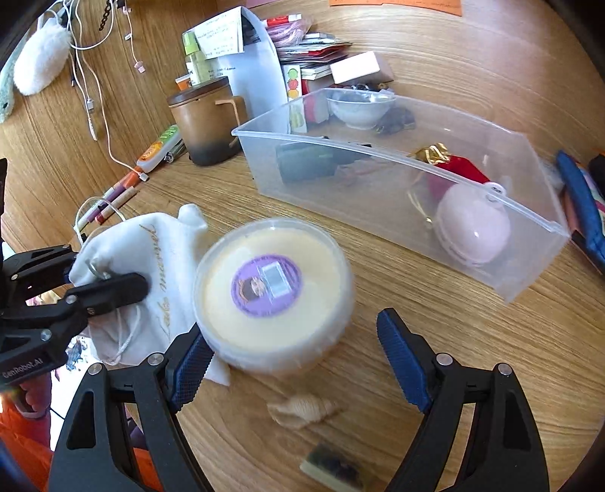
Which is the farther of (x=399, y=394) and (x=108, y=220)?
(x=108, y=220)

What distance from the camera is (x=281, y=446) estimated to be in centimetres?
9.4

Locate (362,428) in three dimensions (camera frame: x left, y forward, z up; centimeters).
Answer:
(-3.4, 9.5, -9.4)

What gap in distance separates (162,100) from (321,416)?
0.51 metres

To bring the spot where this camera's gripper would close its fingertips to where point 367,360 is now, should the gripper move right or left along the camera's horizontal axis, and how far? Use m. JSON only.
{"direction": "right", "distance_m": 0.039}

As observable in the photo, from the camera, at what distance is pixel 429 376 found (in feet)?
0.20

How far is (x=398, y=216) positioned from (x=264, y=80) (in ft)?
0.94

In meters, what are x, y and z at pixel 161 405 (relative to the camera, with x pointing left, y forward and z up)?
(0.039, 0.048, -0.044)

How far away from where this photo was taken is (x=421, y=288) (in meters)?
0.14

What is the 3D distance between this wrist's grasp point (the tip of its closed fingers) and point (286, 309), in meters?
0.05

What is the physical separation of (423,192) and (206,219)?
196mm

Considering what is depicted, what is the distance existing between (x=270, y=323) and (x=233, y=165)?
0.863 ft

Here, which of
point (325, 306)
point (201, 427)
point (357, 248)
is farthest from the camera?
point (357, 248)

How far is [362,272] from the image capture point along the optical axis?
0.523ft

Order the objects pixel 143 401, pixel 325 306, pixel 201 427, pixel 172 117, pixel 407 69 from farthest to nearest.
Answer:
pixel 172 117 > pixel 407 69 > pixel 201 427 > pixel 325 306 > pixel 143 401

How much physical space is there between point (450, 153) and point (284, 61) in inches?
9.83

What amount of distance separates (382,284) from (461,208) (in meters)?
0.07

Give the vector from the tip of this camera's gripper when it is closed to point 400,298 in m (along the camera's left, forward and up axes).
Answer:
(-0.066, 0.012, 0.006)

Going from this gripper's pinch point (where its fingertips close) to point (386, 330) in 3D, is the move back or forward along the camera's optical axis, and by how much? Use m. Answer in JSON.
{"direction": "back", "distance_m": 0.030}

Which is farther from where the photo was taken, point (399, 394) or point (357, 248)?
point (357, 248)

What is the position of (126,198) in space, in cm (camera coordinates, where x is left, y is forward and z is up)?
(26.9, 28.7, 8.2)

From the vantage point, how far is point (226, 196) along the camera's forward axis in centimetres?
24.4

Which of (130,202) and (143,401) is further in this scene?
(130,202)

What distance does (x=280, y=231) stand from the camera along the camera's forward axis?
10.6cm

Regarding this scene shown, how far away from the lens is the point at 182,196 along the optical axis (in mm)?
262

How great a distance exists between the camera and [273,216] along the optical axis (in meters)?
0.21

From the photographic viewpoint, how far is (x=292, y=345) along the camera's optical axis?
0.243ft
